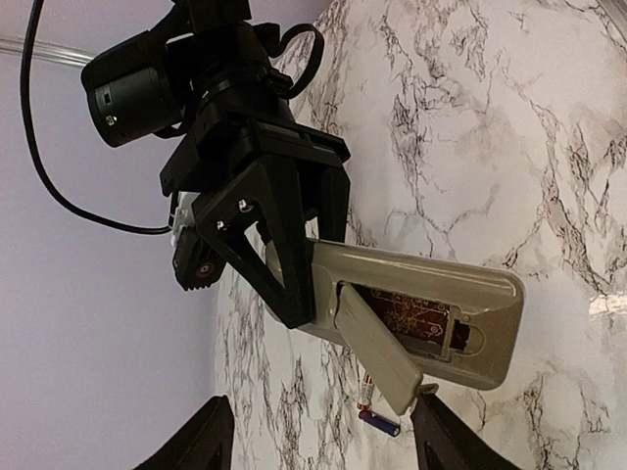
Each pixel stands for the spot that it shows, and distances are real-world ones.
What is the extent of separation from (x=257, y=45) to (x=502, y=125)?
7.12 inches

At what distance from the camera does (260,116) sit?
0.492ft

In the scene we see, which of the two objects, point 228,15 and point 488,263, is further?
point 488,263

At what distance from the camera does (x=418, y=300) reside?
0.124 m

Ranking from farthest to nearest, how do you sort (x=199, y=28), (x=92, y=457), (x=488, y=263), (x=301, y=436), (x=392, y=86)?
(x=92, y=457) → (x=301, y=436) → (x=392, y=86) → (x=488, y=263) → (x=199, y=28)

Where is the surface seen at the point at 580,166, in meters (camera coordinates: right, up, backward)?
(0.161, 0.046, -0.157)

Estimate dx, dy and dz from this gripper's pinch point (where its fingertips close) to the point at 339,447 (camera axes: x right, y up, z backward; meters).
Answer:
(0.019, -0.154, -0.195)

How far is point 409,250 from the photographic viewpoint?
0.267 m

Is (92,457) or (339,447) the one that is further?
(92,457)

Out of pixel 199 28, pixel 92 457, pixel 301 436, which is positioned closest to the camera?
pixel 199 28

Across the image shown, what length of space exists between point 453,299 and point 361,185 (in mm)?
234

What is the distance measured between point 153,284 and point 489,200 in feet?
2.037

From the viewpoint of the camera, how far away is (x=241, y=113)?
141 millimetres

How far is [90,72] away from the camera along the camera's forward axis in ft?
0.512

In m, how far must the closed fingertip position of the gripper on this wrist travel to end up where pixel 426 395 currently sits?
0.032

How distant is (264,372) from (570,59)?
49.1 cm

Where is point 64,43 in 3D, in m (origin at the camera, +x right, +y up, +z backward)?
(-0.607, 0.471, -0.524)

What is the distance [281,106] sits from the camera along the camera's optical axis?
18.0cm

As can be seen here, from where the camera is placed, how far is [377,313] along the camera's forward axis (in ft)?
0.447

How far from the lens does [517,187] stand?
19.4cm

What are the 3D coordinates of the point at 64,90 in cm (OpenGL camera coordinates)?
(-59.3, 35.1, -55.4)

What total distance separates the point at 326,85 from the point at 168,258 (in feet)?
1.530

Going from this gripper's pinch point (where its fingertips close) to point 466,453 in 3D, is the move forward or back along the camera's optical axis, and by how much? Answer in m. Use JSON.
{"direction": "back", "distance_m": 0.036}

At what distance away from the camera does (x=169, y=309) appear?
0.622m

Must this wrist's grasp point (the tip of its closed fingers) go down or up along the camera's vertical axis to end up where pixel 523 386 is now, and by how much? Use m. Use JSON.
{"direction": "down", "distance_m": 0.037}

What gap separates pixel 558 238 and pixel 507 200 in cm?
4.6
